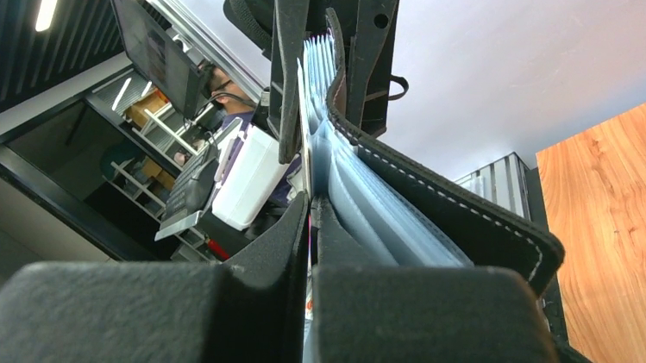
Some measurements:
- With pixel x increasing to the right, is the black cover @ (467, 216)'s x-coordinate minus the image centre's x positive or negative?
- Positive.
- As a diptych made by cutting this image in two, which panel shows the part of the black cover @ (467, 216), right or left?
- Right.
